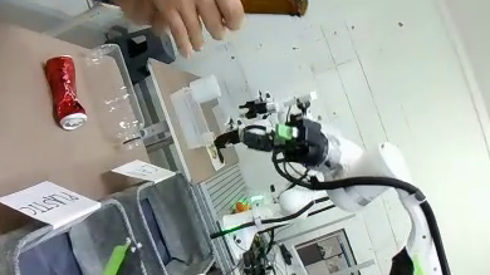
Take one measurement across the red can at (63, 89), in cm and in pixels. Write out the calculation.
Physical span ≈ 13.8 cm
Edge pixels: (56, 56), (73, 129)
Span in the image = √((73 - 56)² + (129 - 56)²) = 75 px
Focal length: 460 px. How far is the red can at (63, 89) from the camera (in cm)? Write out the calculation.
Depth = focal length · physical span / span in the image = 460 · 13.8 / 75 = 84.6 cm
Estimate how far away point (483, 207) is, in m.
3.35
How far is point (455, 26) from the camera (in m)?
3.33
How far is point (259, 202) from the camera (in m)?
2.69
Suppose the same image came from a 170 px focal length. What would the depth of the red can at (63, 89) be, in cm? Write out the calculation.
Depth = focal length · physical span / span in the image = 170 · 13.8 / 75 = 31.3 cm
